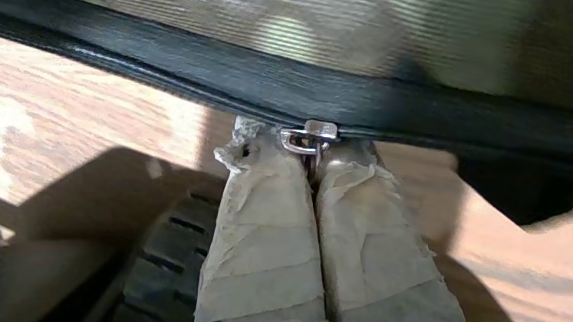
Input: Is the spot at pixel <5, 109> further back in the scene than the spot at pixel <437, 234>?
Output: Yes.
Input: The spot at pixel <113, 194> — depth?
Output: 415 mm.
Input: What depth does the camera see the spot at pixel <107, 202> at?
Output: 424 mm.
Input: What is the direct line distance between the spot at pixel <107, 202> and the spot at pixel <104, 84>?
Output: 120 mm.
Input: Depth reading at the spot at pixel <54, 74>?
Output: 362 mm.
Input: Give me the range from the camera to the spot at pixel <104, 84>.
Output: 349 mm.
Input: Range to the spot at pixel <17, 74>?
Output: 377 mm.
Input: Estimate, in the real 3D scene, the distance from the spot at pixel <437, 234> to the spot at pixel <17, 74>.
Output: 334 mm.
